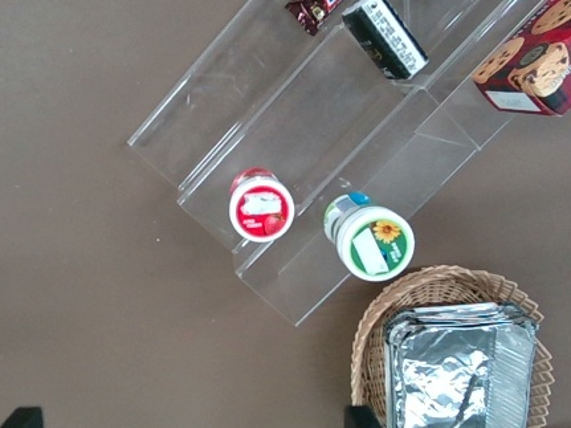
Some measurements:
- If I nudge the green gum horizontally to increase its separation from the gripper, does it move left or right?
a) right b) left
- a
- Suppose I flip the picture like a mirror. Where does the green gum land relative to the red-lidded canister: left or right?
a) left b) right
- a
